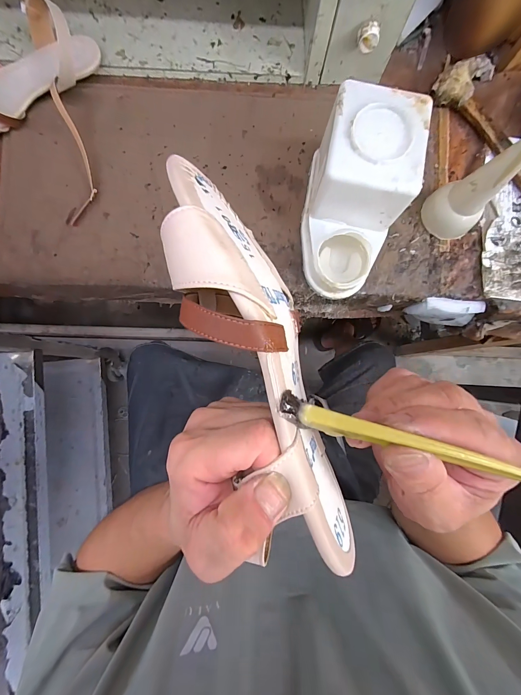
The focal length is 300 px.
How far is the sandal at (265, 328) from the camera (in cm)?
15.0
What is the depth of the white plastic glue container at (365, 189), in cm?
35.4
